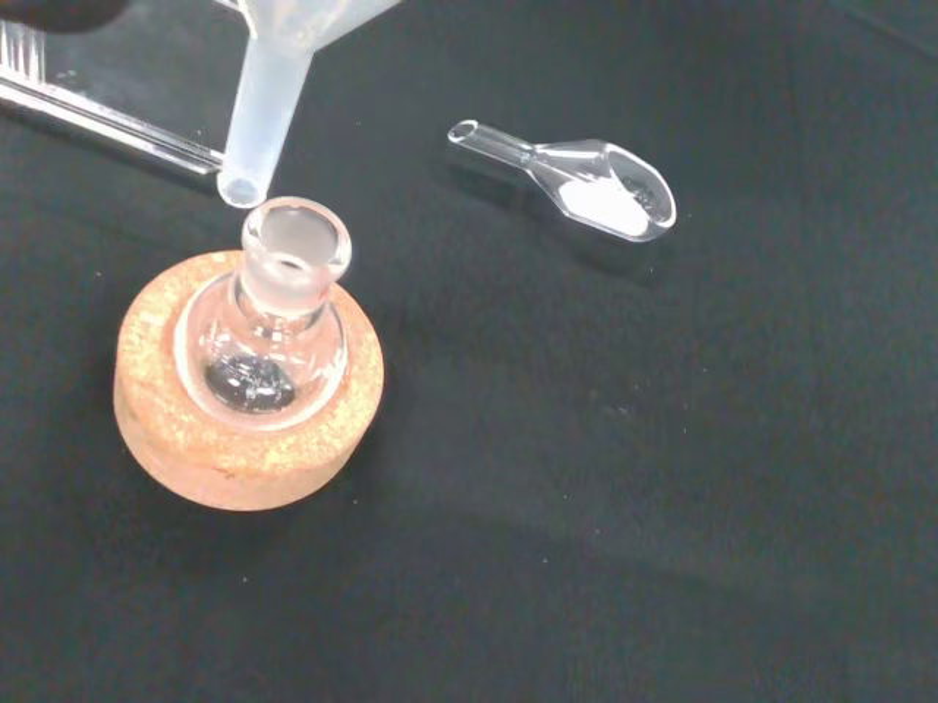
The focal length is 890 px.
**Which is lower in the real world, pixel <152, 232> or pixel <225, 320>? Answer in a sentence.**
Pixel <152, 232> is lower.

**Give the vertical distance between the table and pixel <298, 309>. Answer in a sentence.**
Its height is 0.063m.

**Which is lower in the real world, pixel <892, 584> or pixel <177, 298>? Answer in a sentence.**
Pixel <892, 584> is lower.

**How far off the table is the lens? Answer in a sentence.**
The camera is at 0.269m.

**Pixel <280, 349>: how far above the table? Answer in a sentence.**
It's 0.046m up.

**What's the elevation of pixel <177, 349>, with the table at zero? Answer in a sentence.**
Its height is 0.032m.

